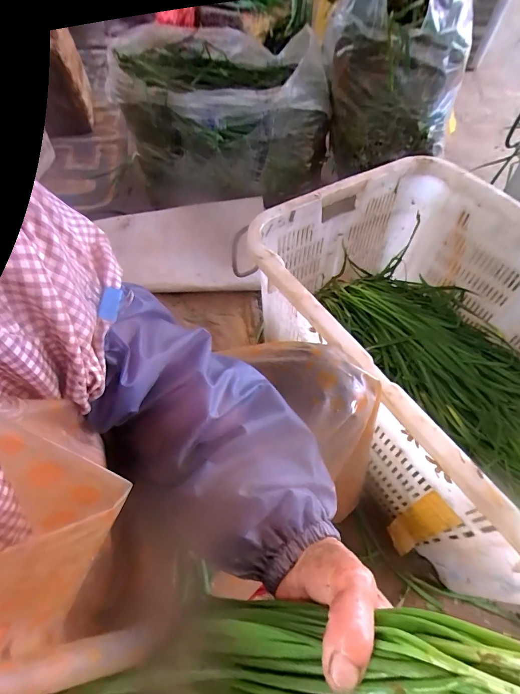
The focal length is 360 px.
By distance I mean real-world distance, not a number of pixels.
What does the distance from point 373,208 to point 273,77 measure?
540mm

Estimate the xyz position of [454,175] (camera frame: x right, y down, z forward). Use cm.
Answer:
(36.4, -32.0, 67.1)

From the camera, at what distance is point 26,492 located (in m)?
0.195

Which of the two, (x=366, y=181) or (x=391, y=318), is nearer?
(x=366, y=181)

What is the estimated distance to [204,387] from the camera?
0.924 ft

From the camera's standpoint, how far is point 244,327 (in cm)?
92.0

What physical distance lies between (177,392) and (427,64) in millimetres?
916

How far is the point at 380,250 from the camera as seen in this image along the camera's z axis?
0.854 m

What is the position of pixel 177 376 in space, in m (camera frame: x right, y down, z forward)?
(-0.067, 0.024, 0.291)

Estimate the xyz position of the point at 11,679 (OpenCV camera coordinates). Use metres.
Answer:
(-0.114, 0.152, 0.164)

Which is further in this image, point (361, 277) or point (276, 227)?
point (361, 277)

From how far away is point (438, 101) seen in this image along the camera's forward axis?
878 mm

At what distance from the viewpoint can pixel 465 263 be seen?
0.769m

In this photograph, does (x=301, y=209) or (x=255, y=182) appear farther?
(x=255, y=182)

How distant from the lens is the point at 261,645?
0.703 feet

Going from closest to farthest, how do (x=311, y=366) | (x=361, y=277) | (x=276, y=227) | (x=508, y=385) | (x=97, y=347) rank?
1. (x=97, y=347)
2. (x=311, y=366)
3. (x=276, y=227)
4. (x=508, y=385)
5. (x=361, y=277)

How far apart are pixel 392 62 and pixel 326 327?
0.640 metres

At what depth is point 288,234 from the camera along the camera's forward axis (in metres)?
0.640

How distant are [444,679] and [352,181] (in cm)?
68.9

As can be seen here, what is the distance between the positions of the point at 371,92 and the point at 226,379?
2.673 ft

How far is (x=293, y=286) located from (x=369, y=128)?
62.8cm

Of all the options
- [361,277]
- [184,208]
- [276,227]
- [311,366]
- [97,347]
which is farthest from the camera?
[184,208]

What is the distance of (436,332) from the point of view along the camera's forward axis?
744mm
